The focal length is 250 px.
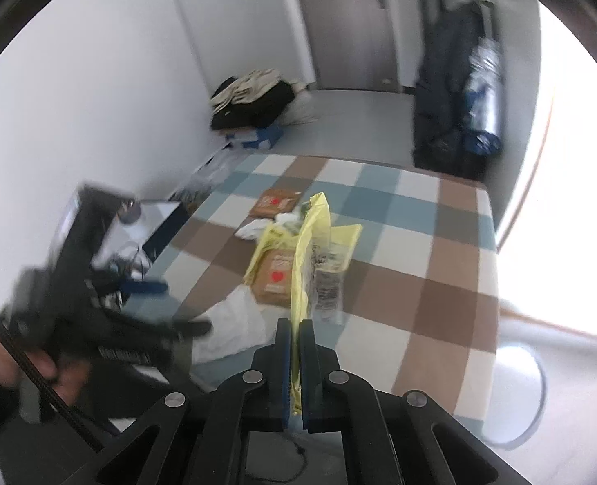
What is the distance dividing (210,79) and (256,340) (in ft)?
5.045

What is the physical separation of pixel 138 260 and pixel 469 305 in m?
0.967

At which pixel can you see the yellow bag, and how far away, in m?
[309,255], 0.153 m

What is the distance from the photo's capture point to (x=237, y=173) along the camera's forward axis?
1.485 ft

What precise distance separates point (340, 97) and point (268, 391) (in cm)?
239.0

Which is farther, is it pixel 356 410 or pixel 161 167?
pixel 161 167

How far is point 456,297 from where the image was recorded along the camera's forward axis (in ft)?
0.711

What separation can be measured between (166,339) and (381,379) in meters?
0.175

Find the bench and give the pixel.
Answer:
[444,289]

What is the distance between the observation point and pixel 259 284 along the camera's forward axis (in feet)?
0.883

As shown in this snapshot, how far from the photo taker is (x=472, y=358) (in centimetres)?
17.1

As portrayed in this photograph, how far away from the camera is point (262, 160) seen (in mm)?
465

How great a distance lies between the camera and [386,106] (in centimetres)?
172.4

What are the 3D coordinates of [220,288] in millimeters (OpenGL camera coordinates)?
(-93, -54, -287)

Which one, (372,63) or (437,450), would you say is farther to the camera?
(372,63)

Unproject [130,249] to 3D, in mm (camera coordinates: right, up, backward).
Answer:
(-704, -18, -886)

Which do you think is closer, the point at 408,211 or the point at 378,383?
the point at 378,383

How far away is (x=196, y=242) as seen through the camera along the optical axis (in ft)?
1.139

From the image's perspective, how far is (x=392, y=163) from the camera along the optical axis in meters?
1.144
